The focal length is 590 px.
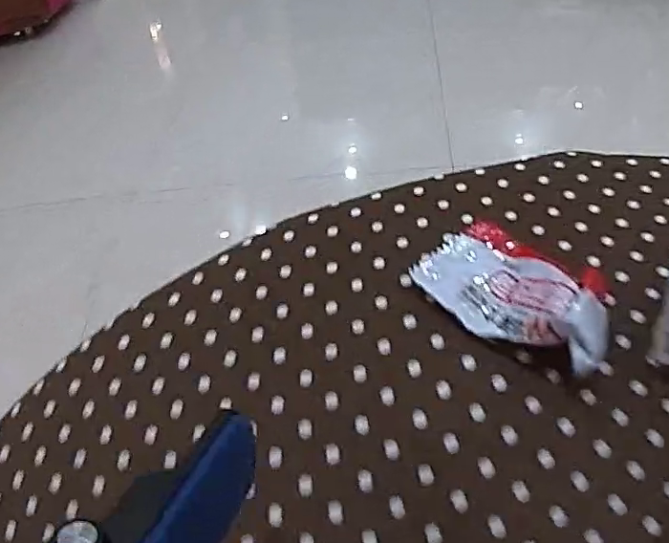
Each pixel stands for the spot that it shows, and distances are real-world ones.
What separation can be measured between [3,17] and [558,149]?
8.249ft

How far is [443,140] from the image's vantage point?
143.3 cm

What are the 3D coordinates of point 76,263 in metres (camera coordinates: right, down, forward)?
(-0.623, -0.014, 1.318)

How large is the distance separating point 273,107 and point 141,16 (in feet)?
3.740

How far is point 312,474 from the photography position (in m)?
0.158

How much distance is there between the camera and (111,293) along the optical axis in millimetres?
1236

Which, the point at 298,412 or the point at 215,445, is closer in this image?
the point at 215,445

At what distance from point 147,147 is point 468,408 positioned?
1583 mm

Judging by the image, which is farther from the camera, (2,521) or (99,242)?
(99,242)

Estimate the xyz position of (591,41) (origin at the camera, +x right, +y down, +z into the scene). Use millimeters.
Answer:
(822, -772, 1713)

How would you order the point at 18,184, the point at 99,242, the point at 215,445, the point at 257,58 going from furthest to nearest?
the point at 257,58 → the point at 18,184 → the point at 99,242 → the point at 215,445

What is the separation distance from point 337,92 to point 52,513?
159.6 cm

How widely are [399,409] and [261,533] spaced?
2.13 inches

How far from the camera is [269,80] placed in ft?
5.703

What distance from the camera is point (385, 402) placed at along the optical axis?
171mm

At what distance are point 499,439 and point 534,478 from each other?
0.015 meters

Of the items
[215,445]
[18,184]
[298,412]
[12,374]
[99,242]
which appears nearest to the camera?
[215,445]

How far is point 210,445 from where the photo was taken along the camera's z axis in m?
0.106

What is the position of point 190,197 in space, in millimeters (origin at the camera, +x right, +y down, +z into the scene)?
(-357, -175, 1408)

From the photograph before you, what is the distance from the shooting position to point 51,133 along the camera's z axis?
5.727 feet

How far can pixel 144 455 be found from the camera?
0.169 metres

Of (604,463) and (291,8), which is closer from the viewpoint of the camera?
(604,463)

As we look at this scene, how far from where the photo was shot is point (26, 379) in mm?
1119
